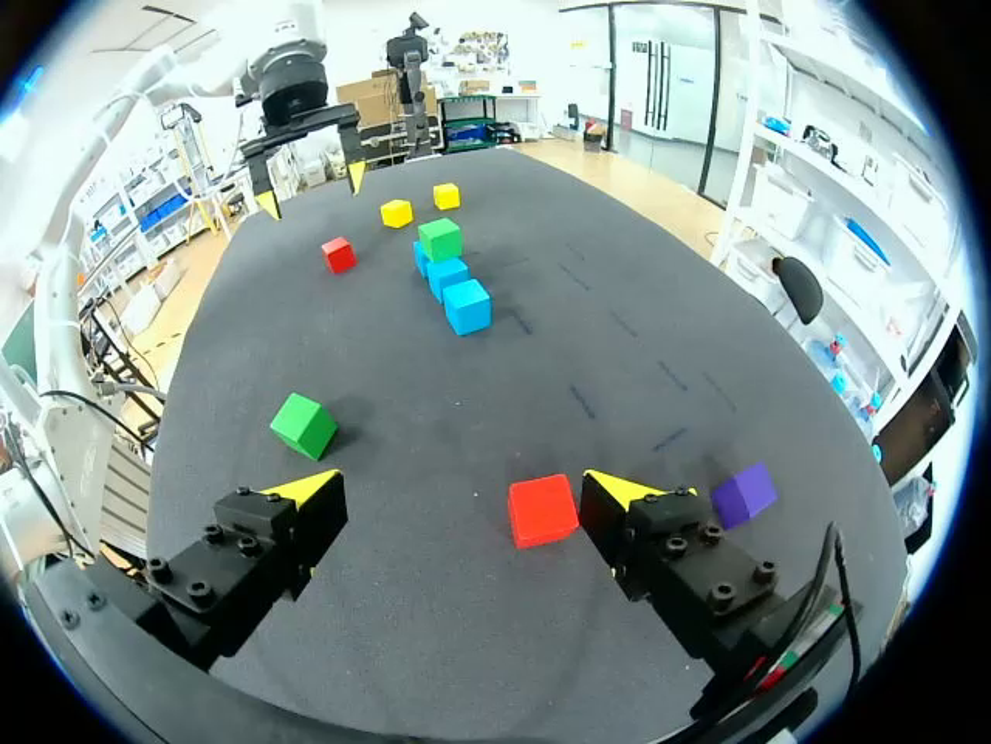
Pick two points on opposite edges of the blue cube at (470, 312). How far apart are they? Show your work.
Physical size: about 4.1 cm
Edges: (461, 284), (476, 331)
Size in the image = sqrt((476 - 461)^2 + (331 - 284)^2) = 49 px
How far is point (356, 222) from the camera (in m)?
0.445
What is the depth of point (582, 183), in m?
0.512
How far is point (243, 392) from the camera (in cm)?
24.1
